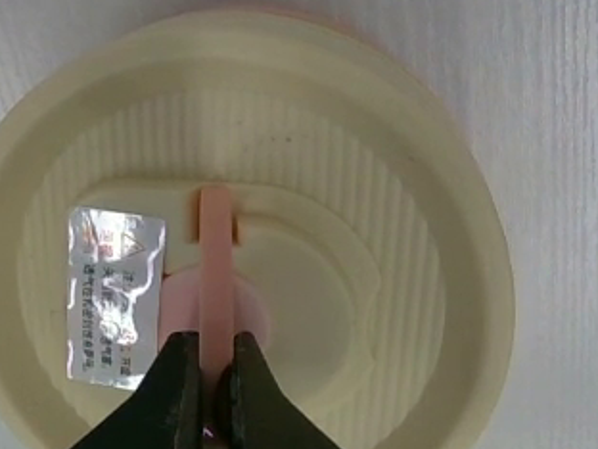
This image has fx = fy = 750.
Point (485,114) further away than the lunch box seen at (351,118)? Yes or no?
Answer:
Yes.
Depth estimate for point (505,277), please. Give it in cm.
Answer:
Roughly 15.6 centimetres from the viewpoint.
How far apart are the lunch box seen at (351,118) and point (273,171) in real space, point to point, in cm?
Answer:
1.8 centimetres
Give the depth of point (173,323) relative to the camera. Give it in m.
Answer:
It's about 0.145 metres away.
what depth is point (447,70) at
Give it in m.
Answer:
It's roughly 0.198 metres from the lens.
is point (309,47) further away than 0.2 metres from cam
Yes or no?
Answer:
No.
